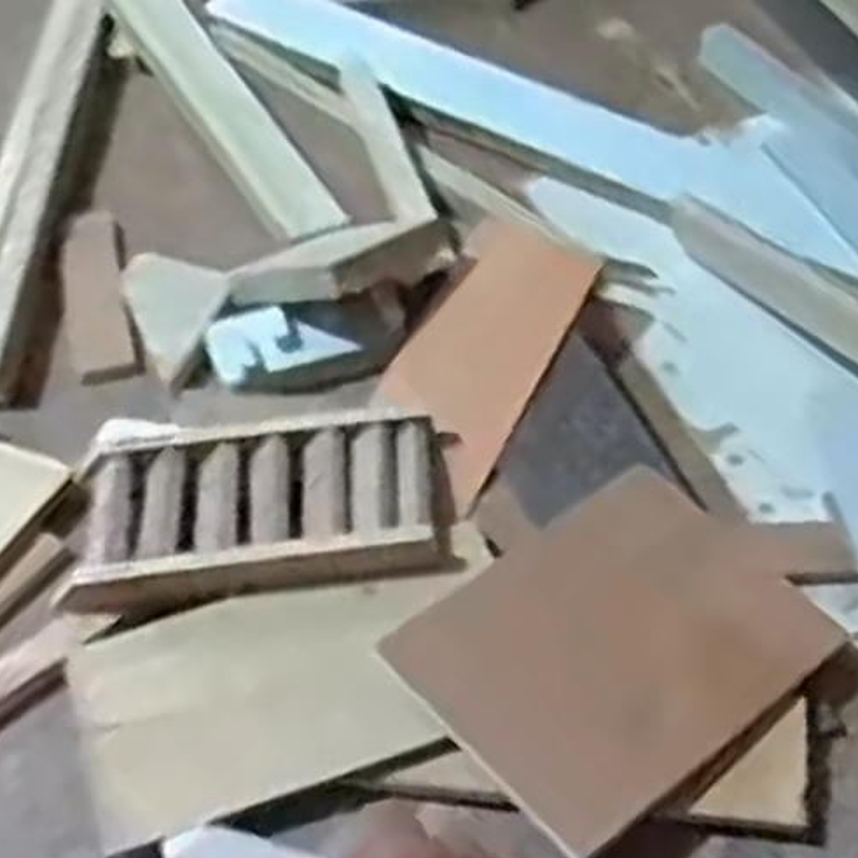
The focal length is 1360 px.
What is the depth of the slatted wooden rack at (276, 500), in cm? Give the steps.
Edge pixels: (55, 597), (448, 538)
Actual span ≈ 18.5 cm
Span in pixels = √((448 - 55)² + (597 - 538)²) = 397 px
Distance from the camera = focal length × actual span / span in pixels = 1360 × 18.5 / 397 = 63.4 cm
